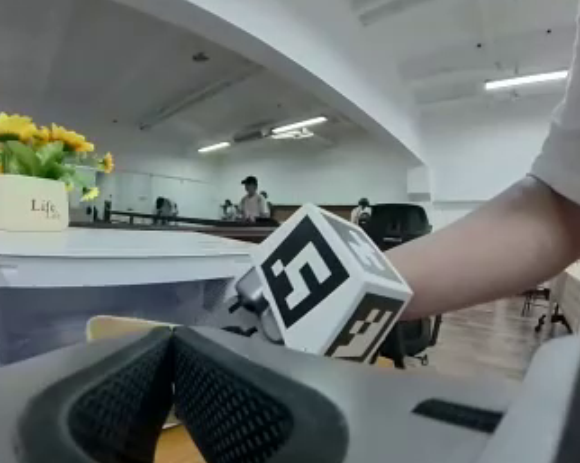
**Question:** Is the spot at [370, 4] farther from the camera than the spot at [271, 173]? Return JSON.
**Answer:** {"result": false}

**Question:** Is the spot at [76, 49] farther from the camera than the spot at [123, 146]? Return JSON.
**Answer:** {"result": false}

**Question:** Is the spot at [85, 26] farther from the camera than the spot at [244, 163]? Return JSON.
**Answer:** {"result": false}

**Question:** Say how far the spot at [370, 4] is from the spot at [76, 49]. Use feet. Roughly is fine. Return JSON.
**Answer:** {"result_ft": 12}

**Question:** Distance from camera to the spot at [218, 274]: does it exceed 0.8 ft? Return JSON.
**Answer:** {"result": true}

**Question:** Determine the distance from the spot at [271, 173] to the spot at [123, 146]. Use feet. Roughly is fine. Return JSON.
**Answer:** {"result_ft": 10}

